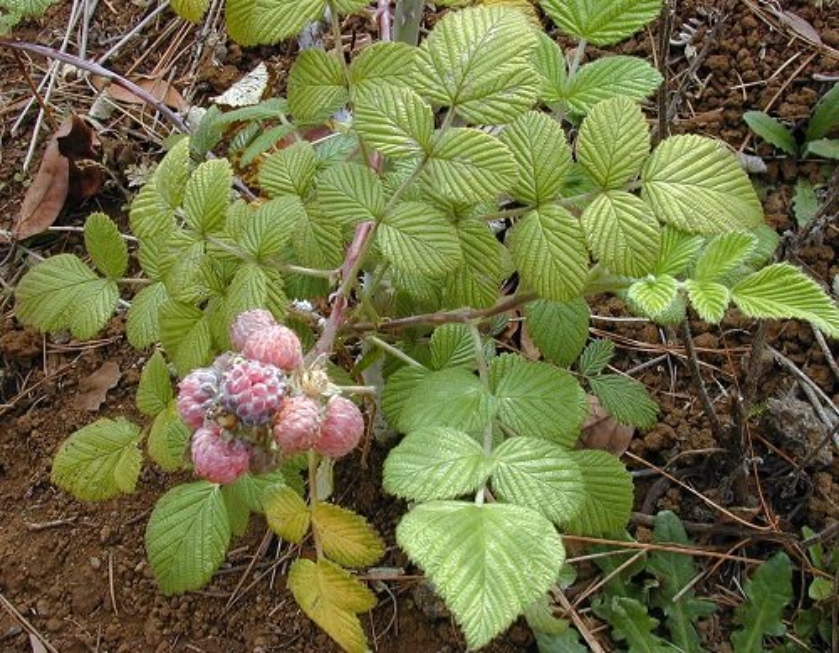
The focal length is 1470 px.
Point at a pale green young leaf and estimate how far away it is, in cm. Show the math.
Position in the image: (482, 559)
Edges: (400, 522), (547, 588)
Span in pixels = sqrt((547 - 400)**2 + (588 - 522)**2) = 161 px
Real span ~ 3.3 cm
Depth = focal length * real span / span in pixels = 1470 * 3.3 / 161 = 30.1 cm
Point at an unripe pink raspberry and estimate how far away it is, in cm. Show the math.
Position in the image: (252, 391)
Edges: (224, 375), (279, 407)
Span in pixels = sqrt((279 - 224)**2 + (407 - 375)**2) = 64 px
Real span ~ 1.3 cm
Depth = focal length * real span / span in pixels = 1470 * 1.3 / 64 = 29.9 cm
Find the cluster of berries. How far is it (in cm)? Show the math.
Position in the image: (262, 403)
Edges: (178, 405), (353, 403)
Span in pixels = sqrt((353 - 178)**2 + (405 - 403)**2) = 175 px
Real span ~ 3.7 cm
Depth = focal length * real span / span in pixels = 1470 * 3.7 / 175 = 31.1 cm
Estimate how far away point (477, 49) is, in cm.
33.5
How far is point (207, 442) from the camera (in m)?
0.310
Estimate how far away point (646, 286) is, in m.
0.329
